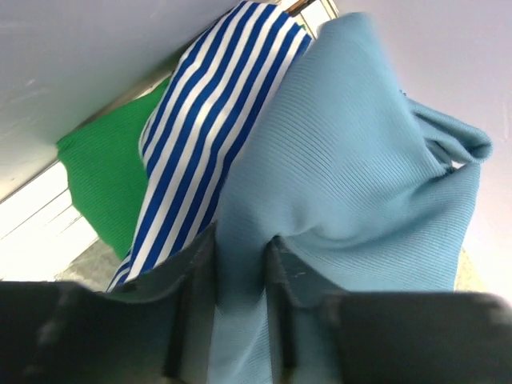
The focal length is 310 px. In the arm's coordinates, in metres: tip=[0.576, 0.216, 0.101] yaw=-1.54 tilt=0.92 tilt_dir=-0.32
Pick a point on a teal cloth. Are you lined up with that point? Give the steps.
Teal cloth: at (344, 172)
Where the gripper would land if it went straight down: (242, 231)
Offset right in the image ≈ 0.035 m
Offset up in the image ≈ 0.028 m
Image right, in the arm's axes = (cos(yaw), sin(yaw)) = (cos(-1.54), sin(-1.54)) = (0.031, -1.000)
Image up, in the arm's axes = (-sin(yaw), cos(yaw)) = (1.000, 0.031)
Move = offset right × image right + offset up × image up = 0.035 × (0.031, -1.000) + 0.028 × (1.000, 0.031) = (0.029, -0.034) m
New position = tip + move = (0.576, 0.216) + (0.029, -0.034) = (0.605, 0.182) m
Length of the move = √(0.029² + (-0.034)²) = 0.045 m
Lined up (within 0.02 m)? 0.045 ≥ 0.02, so no
